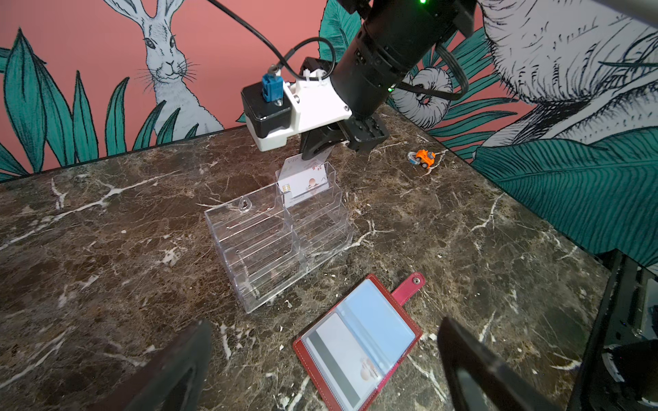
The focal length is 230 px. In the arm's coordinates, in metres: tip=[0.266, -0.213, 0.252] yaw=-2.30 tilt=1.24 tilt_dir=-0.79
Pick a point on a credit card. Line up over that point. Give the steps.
Credit card: at (341, 352)
Going straight down, the gripper lands at: (287, 397)
Offset right in the image ≈ 0.063 m
Offset up in the image ≈ 0.043 m
Image right, in the arm's axes = (cos(yaw), sin(yaw)) = (cos(-2.30), sin(-2.30)) = (-0.666, -0.746)
Image up, in the arm's axes = (-sin(yaw), cos(yaw)) = (0.746, -0.666)
Move = offset right × image right + offset up × image up = 0.063 × (-0.666, -0.746) + 0.043 × (0.746, -0.666) = (-0.010, -0.076) m
Goal = tip + move = (0.266, -0.213) + (-0.010, -0.076) = (0.256, -0.289) m
Length of the move = √((-0.010)² + (-0.076)²) = 0.077 m
Already lined up (within 0.02 m)? 0.077 ≥ 0.02, so no
